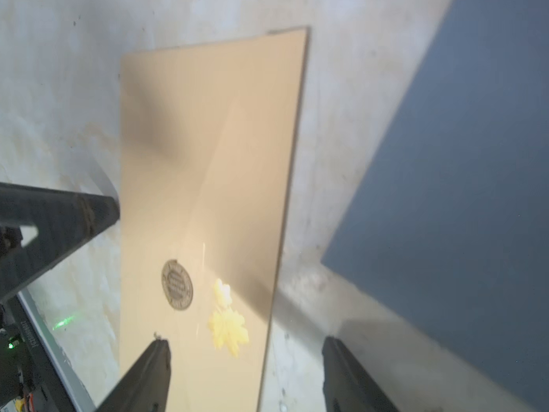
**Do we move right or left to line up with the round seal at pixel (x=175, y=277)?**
left

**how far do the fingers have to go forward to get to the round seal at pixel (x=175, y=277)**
44mm

